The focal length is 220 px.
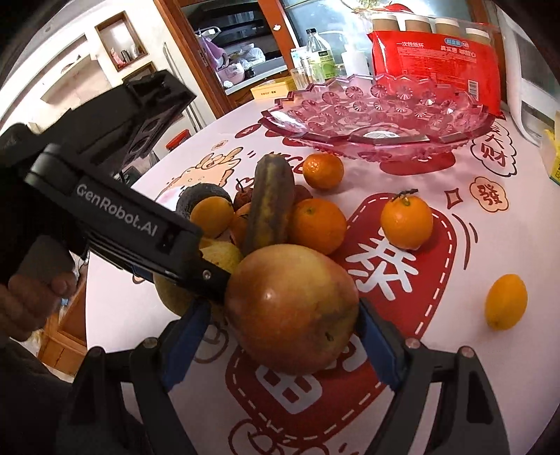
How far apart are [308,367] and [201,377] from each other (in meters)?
0.090

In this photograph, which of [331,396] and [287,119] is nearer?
[331,396]

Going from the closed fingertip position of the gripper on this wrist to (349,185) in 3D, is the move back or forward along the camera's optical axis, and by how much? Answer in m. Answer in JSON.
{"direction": "forward", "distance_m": 0.072}

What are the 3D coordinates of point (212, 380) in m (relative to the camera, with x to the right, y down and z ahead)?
(-0.049, 0.100, 0.125)

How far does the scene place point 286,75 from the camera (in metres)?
1.400

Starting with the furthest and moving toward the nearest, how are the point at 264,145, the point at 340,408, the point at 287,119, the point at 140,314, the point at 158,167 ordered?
the point at 158,167 → the point at 264,145 → the point at 287,119 → the point at 140,314 → the point at 340,408

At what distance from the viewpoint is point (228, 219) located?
160 mm

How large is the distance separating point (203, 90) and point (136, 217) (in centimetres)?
148.9

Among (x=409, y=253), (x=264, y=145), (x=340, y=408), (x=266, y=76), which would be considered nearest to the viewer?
(x=340, y=408)

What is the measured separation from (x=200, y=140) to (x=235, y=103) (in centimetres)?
103.1

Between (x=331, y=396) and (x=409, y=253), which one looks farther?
(x=409, y=253)

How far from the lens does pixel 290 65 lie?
0.584 metres

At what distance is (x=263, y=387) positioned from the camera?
113 mm

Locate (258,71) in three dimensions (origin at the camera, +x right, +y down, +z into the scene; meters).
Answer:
(-0.174, -1.323, 1.274)

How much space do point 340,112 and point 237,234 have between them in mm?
263

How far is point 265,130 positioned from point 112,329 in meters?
0.416

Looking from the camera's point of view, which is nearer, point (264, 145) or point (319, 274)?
point (319, 274)

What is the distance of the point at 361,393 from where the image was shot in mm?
93

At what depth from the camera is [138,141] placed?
0.097 m

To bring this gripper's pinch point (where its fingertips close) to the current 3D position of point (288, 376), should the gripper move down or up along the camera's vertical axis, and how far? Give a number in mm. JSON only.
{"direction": "down", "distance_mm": 48}

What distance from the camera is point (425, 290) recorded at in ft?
0.379

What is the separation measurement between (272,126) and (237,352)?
0.199m

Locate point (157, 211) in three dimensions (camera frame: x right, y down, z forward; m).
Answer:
(-0.043, -0.010, 0.066)

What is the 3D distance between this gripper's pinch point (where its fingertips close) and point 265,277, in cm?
3.9

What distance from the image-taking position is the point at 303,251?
0.105 metres

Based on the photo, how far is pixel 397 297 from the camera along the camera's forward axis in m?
0.121

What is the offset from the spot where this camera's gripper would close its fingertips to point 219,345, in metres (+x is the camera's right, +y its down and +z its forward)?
(-0.046, 0.041, 0.012)
